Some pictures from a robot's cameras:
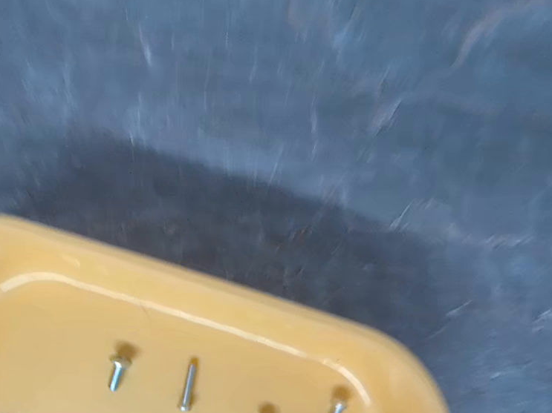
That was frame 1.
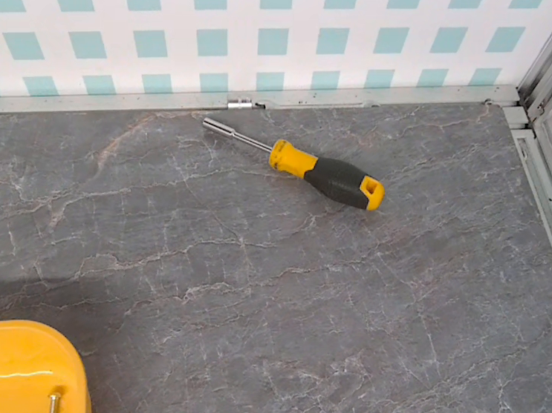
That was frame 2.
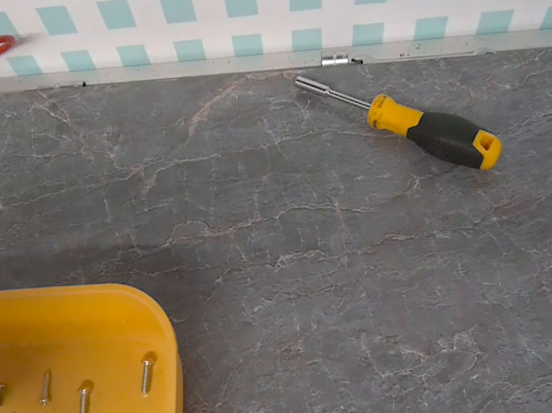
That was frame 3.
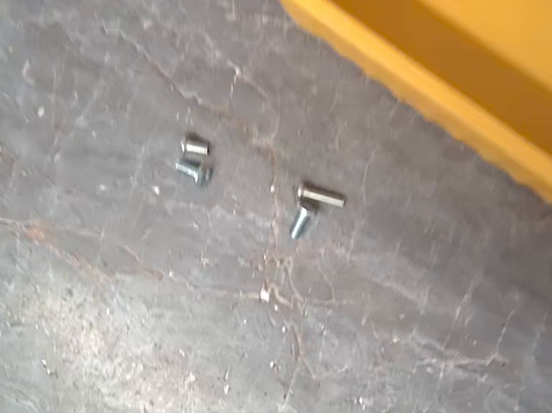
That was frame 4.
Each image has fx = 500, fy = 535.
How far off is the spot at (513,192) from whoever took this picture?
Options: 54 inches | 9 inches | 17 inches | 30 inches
9 inches
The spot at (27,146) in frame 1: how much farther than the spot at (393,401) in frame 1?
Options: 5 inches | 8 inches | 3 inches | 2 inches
2 inches
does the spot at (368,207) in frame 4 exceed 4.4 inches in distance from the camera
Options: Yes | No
Yes
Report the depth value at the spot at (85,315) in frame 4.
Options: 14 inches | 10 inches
10 inches
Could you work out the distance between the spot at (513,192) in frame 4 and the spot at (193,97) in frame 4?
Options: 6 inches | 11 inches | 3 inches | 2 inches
6 inches
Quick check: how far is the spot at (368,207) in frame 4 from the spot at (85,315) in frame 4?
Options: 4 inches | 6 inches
6 inches
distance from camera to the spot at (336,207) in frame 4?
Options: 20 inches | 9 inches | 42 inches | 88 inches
9 inches
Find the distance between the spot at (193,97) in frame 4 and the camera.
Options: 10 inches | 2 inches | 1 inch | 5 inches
10 inches
